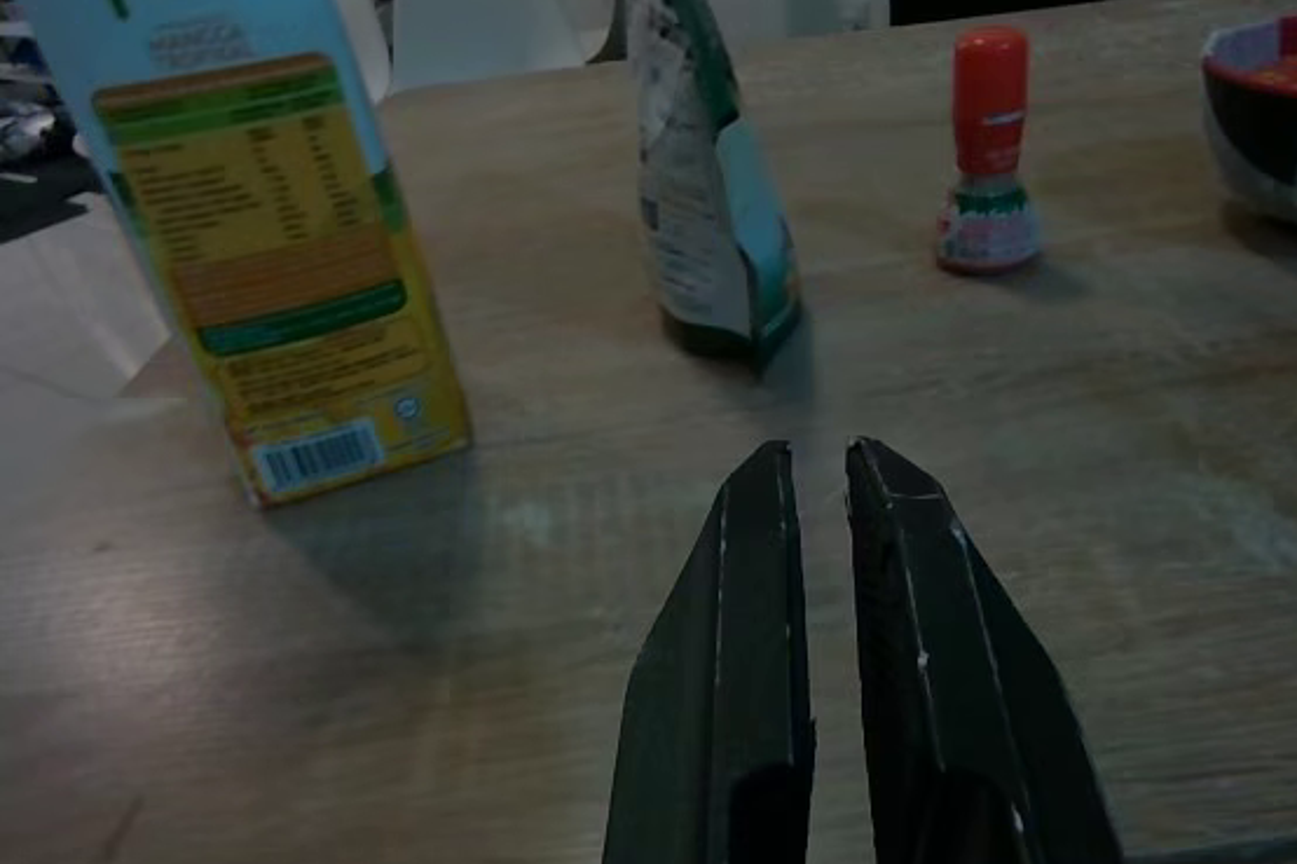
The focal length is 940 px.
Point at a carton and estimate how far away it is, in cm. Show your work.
Position in the image: (221, 153)
Edges: (103, 183), (356, 67)
Size in the image = sqrt((356 - 103)**2 + (183 - 67)**2) = 278 px
Physical size ~ 6.7 cm
Depth = focal length * physical size / size in the image = 940 * 6.7 / 278 = 22.7 cm
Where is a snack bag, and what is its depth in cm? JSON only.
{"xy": [689, 153], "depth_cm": 28.3}
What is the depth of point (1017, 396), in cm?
29.8
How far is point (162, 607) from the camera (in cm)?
25.6
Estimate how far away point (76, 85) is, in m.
0.216
